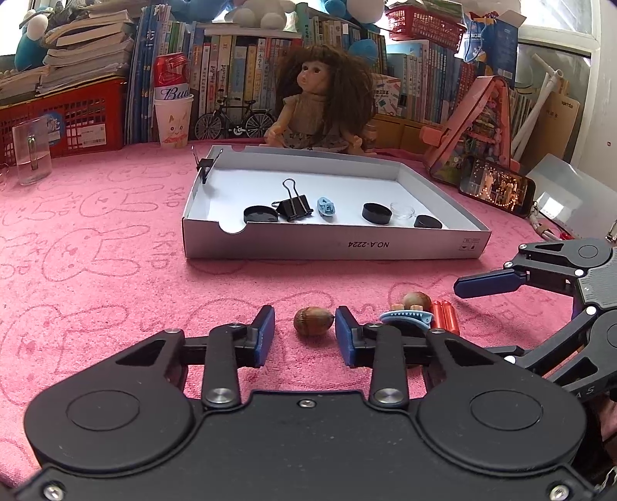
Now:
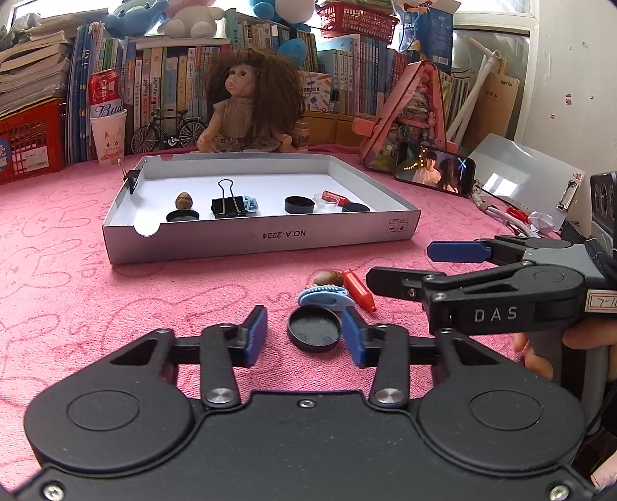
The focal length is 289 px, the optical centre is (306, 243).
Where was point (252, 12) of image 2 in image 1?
[323, 8]
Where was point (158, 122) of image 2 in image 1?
[224, 110]
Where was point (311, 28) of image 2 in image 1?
[381, 29]
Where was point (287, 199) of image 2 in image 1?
[365, 206]
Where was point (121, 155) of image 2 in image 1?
[185, 139]
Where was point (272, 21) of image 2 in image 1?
[343, 18]
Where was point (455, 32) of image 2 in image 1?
[519, 45]
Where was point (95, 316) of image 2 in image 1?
[171, 312]
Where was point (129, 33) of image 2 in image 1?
[196, 18]
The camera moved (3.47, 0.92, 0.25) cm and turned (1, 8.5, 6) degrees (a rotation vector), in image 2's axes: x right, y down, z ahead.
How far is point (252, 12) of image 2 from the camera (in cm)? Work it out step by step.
In image 1: (323, 8)
Lens distortion: too large to triangulate
Depth by eye ≈ 50.2 cm
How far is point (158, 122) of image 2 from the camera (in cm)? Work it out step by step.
In image 1: (224, 110)
Lens distortion: too large to triangulate
Depth by eye ≈ 50.7 cm
